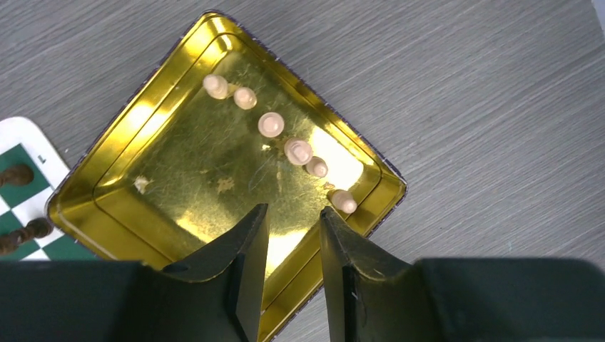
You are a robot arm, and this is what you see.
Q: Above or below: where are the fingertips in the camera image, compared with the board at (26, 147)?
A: below
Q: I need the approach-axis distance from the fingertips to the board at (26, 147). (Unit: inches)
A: 3.2 inches
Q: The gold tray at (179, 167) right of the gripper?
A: no
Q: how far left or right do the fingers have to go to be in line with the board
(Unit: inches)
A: 8.0 inches left
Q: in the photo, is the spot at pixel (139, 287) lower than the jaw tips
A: yes
